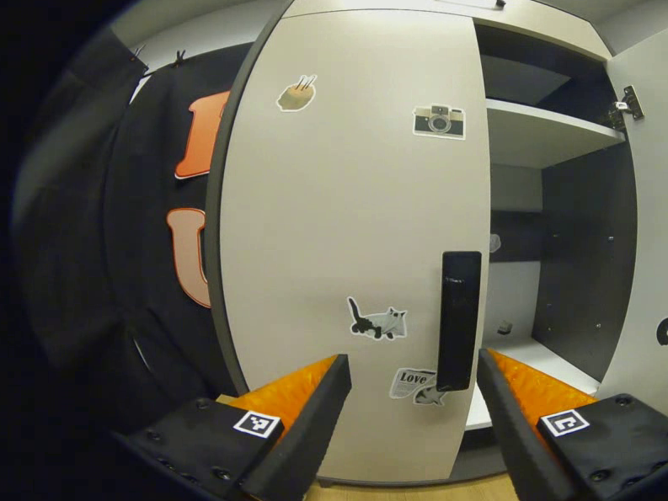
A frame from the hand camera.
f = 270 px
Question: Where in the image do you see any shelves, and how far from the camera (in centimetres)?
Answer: column 547, row 133, 24 centimeters

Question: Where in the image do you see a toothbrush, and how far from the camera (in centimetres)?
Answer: can't see any toothbrush

